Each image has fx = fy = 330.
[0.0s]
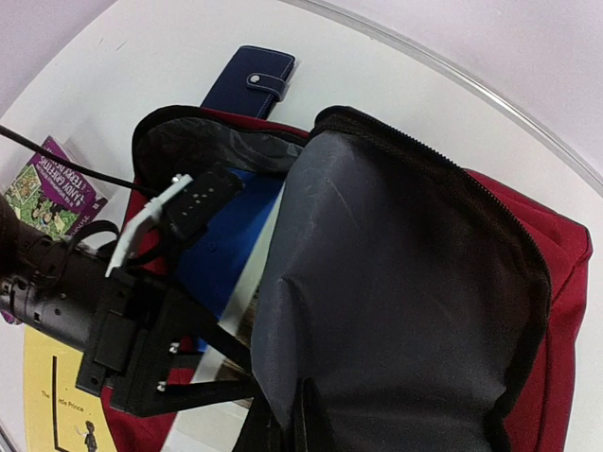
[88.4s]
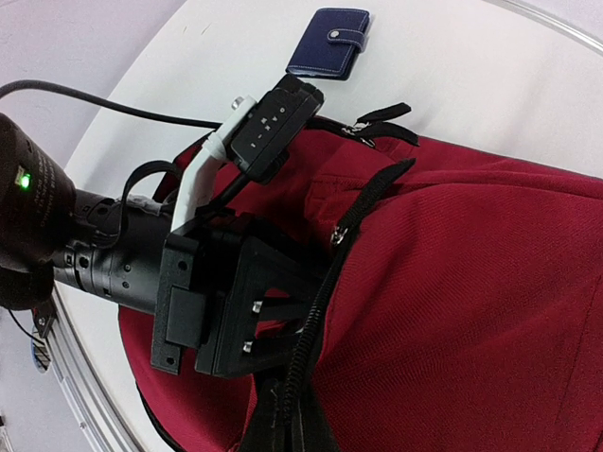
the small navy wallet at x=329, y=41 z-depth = 33.0 centimetres
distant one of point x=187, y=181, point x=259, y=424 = point x=187, y=181
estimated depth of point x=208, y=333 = 13.7 centimetres
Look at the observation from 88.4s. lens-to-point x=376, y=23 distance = 33.8 centimetres
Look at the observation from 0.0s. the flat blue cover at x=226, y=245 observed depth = 27.8 centimetres
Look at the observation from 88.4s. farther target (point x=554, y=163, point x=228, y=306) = point x=554, y=163
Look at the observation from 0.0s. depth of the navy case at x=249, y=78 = 32.4 centimetres
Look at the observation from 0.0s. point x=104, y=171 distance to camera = 32.6 centimetres
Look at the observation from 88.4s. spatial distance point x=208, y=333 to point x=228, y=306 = 1.7 centimetres
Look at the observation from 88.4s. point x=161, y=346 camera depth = 13.0 centimetres
